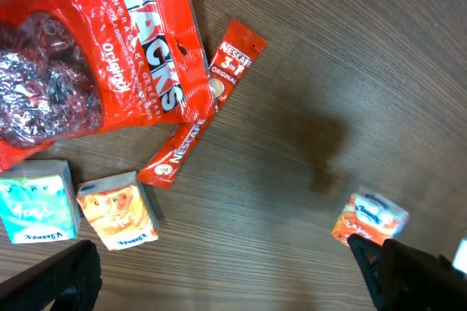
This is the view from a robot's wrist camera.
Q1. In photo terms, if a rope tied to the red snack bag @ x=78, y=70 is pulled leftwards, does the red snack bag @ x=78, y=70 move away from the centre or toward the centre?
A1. away from the centre

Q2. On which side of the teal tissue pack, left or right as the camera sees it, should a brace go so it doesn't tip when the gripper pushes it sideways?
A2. left

